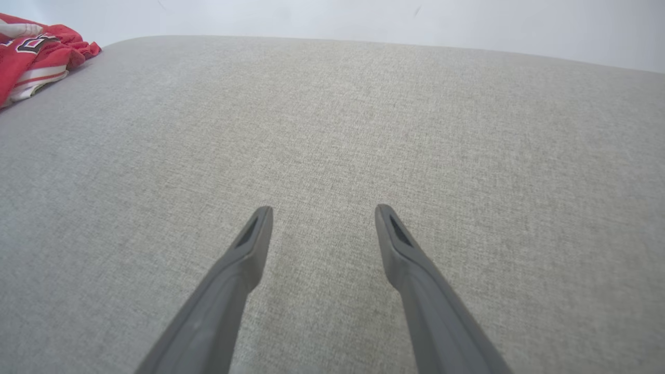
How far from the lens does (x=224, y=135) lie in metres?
0.18

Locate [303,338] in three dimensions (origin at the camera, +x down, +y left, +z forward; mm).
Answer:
(56, 13, 106)

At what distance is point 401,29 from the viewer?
43.4cm

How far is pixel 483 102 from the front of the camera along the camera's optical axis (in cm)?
18.7

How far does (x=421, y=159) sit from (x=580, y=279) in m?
0.10

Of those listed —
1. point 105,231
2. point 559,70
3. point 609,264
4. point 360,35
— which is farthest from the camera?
point 360,35

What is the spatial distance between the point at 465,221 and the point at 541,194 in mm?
46

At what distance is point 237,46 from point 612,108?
0.38 m

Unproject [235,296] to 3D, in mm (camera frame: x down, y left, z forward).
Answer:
(26, 28, 72)

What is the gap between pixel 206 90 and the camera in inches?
9.09

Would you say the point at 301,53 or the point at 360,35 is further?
the point at 360,35

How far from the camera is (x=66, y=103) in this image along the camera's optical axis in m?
0.26

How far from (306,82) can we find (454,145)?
0.14 meters

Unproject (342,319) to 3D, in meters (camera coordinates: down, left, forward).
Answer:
(0.048, -0.004, 0.108)

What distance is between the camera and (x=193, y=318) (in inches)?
2.41

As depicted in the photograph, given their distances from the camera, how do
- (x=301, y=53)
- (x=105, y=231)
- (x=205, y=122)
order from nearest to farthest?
(x=105, y=231)
(x=205, y=122)
(x=301, y=53)

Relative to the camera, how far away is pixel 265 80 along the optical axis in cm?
23.5

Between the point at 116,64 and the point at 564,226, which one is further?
the point at 116,64

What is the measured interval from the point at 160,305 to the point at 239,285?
0.08 meters

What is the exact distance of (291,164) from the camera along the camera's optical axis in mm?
161

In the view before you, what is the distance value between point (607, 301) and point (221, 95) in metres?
0.28

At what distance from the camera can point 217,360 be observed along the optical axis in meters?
0.06

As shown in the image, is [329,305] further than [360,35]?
No
